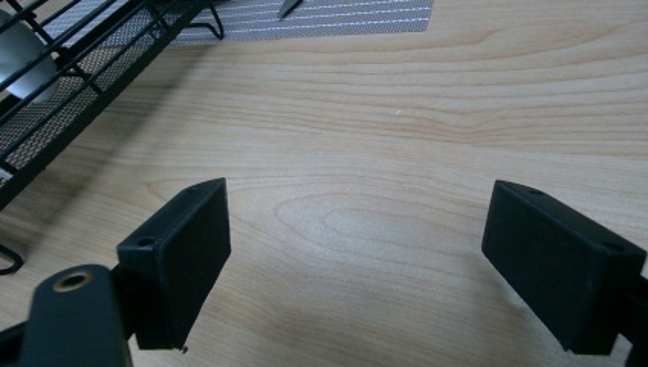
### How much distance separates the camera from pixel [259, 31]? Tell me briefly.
From where the picture was taken, pixel [259, 31] is about 24 centimeters away.

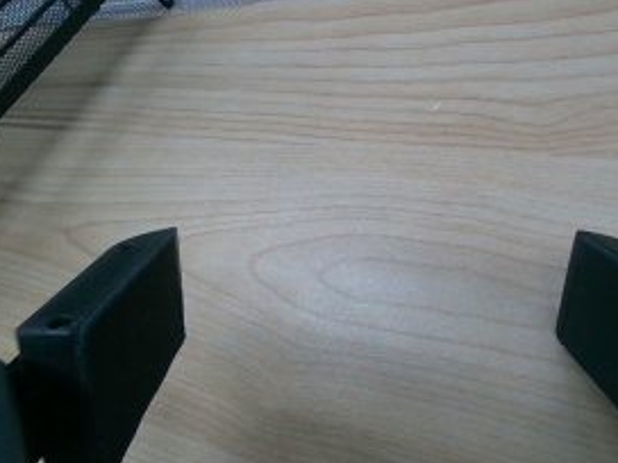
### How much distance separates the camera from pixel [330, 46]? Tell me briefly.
From where the picture was taken, pixel [330, 46] is about 19 centimeters away.

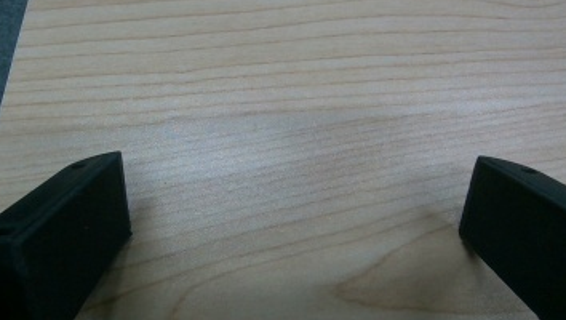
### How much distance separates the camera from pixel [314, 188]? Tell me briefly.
From where the picture was taken, pixel [314, 188] is about 10 centimeters away.

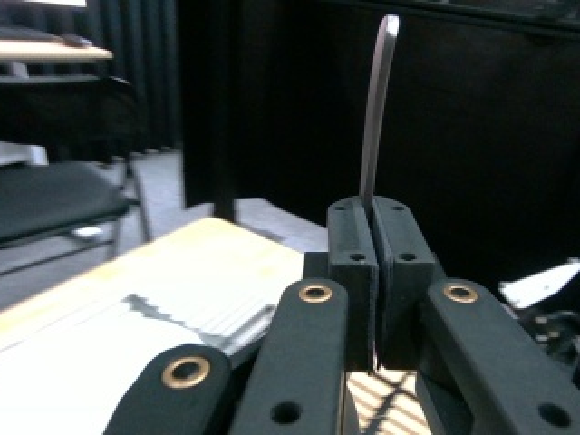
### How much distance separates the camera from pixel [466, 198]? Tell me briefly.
From where the picture was taken, pixel [466, 198] is about 123 centimeters away.

